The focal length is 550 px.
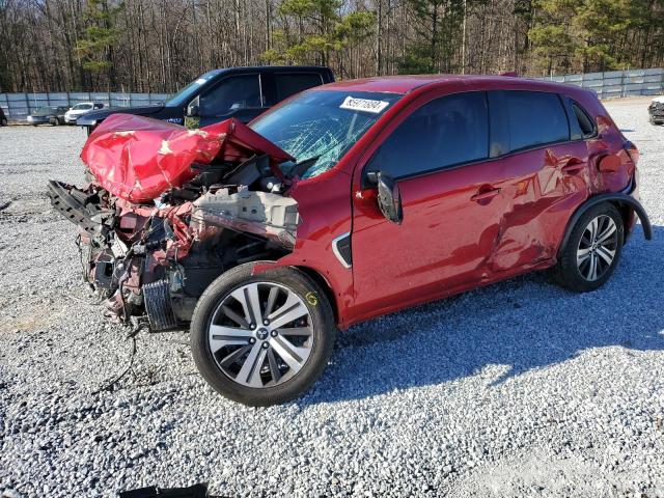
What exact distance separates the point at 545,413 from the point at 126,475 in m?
2.19

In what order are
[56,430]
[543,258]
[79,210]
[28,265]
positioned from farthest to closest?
[28,265] → [543,258] → [79,210] → [56,430]

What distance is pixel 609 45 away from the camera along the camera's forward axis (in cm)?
4697

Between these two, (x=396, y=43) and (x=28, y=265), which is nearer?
(x=28, y=265)

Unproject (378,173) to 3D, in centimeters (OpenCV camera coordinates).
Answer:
(27, -44, 324)

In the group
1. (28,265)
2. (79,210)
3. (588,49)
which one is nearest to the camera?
(79,210)

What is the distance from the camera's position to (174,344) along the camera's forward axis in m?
3.73

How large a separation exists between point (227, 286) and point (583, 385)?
7.14 feet

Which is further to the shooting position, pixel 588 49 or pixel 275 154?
pixel 588 49

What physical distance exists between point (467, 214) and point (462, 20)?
45.3 meters

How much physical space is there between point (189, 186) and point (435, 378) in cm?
187

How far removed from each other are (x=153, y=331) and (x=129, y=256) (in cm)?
45

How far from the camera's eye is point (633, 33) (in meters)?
50.0

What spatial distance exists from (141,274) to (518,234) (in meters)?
2.59

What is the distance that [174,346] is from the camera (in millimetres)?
3713

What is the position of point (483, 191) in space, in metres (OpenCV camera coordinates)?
(1.03, -0.39, 3.73)

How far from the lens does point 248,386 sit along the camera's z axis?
3.06 m

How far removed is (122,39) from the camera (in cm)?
5366

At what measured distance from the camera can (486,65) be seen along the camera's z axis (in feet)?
193

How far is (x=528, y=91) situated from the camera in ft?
13.6

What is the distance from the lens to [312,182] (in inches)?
125

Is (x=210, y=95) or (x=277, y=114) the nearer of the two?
(x=277, y=114)

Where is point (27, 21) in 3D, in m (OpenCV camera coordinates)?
(-29.67, -22.19, 53.62)
